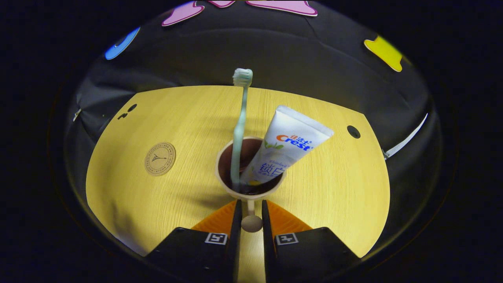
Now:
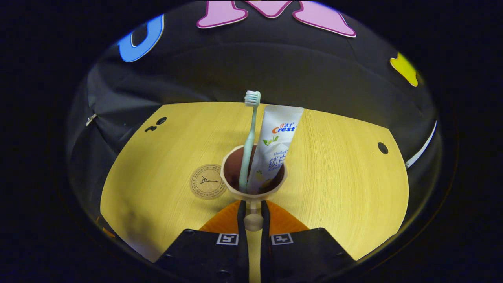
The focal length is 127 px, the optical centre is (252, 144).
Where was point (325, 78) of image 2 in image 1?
[284, 57]
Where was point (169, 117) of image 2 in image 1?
[140, 104]
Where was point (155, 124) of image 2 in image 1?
[127, 111]
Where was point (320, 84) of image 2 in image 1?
[279, 64]
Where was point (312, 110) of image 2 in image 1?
[273, 90]
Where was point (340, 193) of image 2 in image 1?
[296, 173]
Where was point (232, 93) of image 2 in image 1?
[196, 77]
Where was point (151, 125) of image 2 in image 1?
[123, 113]
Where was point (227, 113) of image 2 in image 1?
[188, 97]
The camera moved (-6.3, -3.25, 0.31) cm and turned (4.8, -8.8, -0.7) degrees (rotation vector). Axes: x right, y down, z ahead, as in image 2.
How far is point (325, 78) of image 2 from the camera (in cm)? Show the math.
In image 1: (284, 57)
Lens distortion: too large to triangulate
Estimated depth ~ 24.1 cm
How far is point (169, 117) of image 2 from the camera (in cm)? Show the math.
In image 1: (140, 104)
Lens distortion: too large to triangulate
Estimated depth ~ 37.8 cm
